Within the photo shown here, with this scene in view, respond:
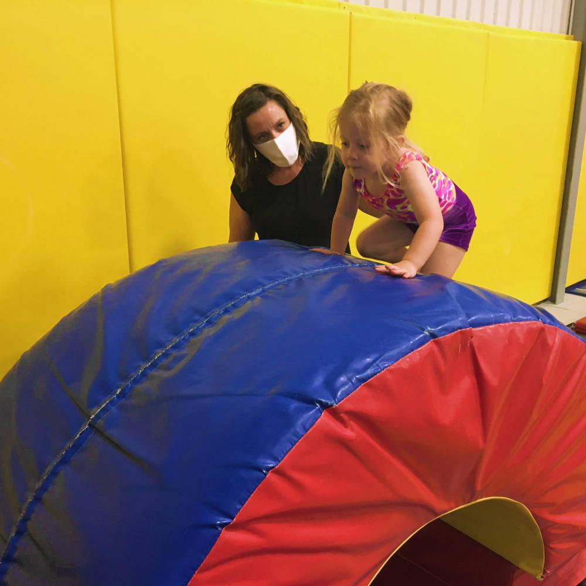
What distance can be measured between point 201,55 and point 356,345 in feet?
4.84

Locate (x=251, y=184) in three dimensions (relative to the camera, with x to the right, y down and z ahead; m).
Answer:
(-0.13, -0.35, 1.96)

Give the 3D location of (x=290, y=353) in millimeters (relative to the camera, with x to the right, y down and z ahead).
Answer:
(-4, 93, 956)

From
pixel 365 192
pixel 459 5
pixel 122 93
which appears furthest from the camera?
pixel 459 5

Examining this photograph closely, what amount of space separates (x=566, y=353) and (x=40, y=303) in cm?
150

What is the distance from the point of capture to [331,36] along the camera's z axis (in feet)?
7.83

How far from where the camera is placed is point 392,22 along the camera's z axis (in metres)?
2.60

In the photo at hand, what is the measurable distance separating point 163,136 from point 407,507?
1500 mm

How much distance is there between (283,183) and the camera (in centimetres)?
196

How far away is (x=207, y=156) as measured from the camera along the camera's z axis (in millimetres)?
2174

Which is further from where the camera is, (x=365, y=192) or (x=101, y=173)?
(x=101, y=173)

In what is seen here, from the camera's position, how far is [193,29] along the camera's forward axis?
2.02m

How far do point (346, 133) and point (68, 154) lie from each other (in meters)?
0.91

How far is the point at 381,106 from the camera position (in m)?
1.40

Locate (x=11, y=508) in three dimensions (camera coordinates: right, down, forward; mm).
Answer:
(-475, 365, 1037)

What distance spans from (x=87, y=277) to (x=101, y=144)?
43 centimetres

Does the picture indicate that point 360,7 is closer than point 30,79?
No

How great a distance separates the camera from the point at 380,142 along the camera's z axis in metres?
1.42

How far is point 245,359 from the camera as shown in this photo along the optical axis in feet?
3.21

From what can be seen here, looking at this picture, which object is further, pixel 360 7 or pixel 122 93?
pixel 360 7

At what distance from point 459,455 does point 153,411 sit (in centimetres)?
51

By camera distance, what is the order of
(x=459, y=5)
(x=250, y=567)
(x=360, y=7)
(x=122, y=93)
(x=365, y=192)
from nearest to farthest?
(x=250, y=567) < (x=365, y=192) < (x=122, y=93) < (x=360, y=7) < (x=459, y=5)

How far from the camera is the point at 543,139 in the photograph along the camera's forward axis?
142 inches
